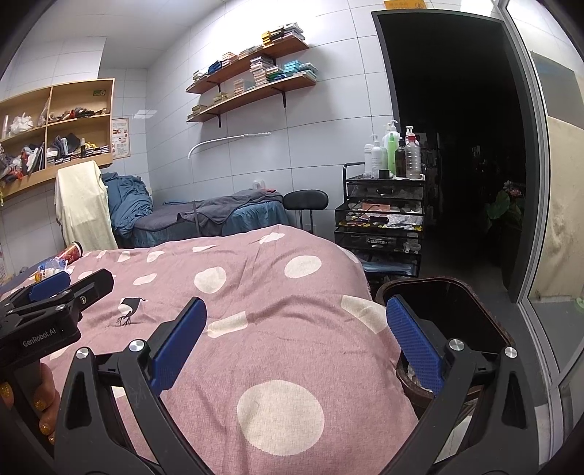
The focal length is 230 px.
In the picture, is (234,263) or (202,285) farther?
(234,263)

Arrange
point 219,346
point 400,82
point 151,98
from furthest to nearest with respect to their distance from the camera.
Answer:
point 151,98 > point 400,82 > point 219,346

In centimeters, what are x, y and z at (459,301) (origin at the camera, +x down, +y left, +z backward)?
(13.8, -34.3, -36.6)

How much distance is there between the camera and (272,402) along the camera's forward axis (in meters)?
0.145

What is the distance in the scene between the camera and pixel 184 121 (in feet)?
6.455

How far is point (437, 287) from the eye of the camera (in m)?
0.411

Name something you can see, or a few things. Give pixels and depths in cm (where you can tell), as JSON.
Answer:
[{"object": "dark trash bin", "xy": [456, 307], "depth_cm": 37.6}, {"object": "red cup", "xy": [71, 251]}]

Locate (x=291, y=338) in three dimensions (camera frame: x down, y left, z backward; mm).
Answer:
(110, 5, -223)

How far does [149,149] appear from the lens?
250.4cm

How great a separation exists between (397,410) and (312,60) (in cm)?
172.3

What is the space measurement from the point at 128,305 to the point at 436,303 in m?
0.619

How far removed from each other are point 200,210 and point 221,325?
0.970 m

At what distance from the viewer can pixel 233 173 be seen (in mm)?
1829

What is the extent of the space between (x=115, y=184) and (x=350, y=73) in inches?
103.84

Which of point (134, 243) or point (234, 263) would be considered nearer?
point (234, 263)

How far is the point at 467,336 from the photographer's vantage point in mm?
315

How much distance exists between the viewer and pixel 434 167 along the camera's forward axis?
8.649 ft

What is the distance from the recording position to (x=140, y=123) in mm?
2359
